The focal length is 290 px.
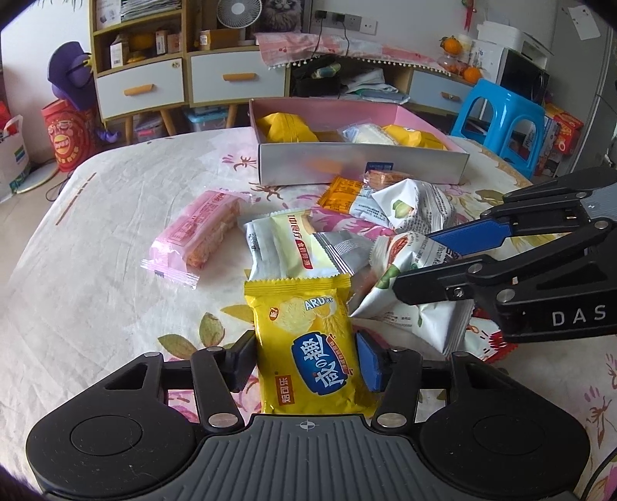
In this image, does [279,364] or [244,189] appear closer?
[279,364]

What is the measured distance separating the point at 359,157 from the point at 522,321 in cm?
23.7

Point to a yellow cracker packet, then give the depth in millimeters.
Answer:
[309,346], 136 millimeters

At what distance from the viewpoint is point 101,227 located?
0.751 ft

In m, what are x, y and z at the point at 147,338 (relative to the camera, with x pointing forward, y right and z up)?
(0.160, -0.103, -0.046)

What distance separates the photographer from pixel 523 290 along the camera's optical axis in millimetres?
76

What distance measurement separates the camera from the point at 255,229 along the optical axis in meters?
0.212

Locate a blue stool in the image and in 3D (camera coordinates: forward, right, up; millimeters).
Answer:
[501, 120], at (845, 764, 583)

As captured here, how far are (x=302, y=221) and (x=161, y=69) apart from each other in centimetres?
104.3

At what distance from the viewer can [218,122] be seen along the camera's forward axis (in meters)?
1.057

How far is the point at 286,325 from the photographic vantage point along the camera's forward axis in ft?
0.464

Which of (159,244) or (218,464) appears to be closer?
(218,464)

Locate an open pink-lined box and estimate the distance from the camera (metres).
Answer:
(363, 163), 0.280 metres

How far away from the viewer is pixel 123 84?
2.494 feet

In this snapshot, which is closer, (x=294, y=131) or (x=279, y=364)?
(x=279, y=364)

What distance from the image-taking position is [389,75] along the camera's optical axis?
1122mm

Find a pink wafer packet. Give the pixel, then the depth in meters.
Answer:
[200,234], 0.196 meters

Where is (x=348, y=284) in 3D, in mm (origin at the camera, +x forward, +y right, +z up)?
(159, 22, -10)

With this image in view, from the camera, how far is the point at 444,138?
33.5 cm

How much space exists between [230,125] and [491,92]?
1121 millimetres

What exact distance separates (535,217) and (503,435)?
5.18 inches
